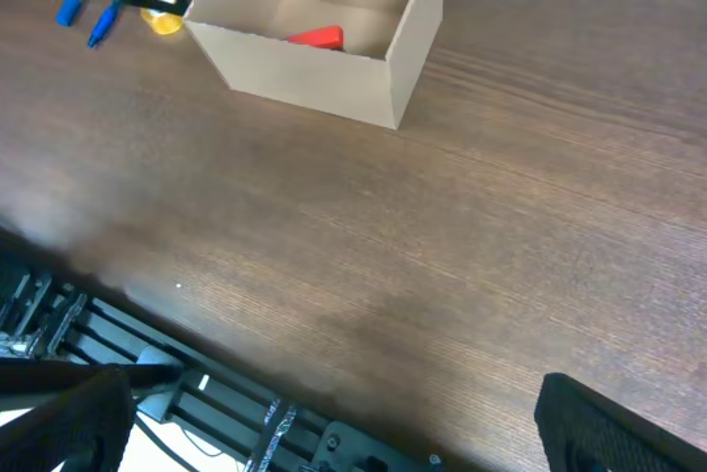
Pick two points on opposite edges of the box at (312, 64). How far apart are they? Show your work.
Real size ≈ 20.6 cm
Endpoints: (214, 64), (423, 64)
Apparent size = 423 - 214 = 209 px
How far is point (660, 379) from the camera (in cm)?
30.4
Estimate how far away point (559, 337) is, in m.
0.326
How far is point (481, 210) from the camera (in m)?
0.368
